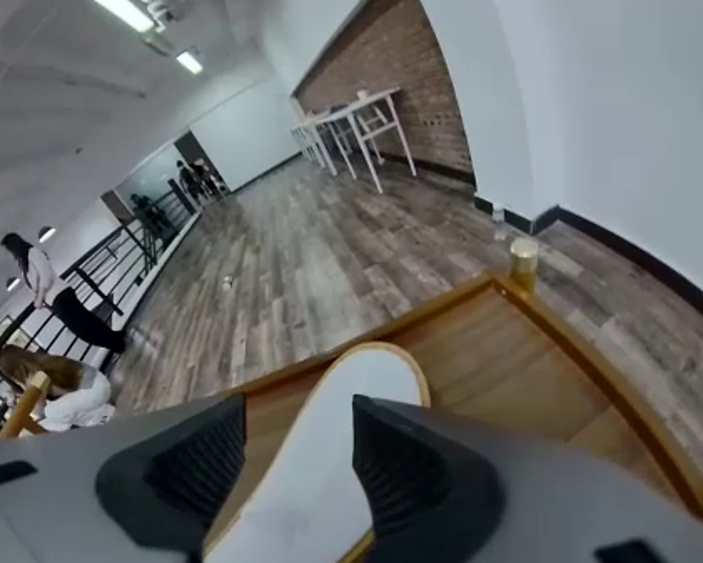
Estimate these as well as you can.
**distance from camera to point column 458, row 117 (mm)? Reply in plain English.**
The camera is separated from point column 458, row 117 by 1425 mm.

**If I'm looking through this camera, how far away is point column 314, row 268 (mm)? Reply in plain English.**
Measured from the camera, point column 314, row 268 is 1667 mm away.

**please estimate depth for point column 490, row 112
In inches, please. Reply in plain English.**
In this image, the depth of point column 490, row 112 is roughly 38.5 in.

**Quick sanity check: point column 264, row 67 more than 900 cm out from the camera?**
No

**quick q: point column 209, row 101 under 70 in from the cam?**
No

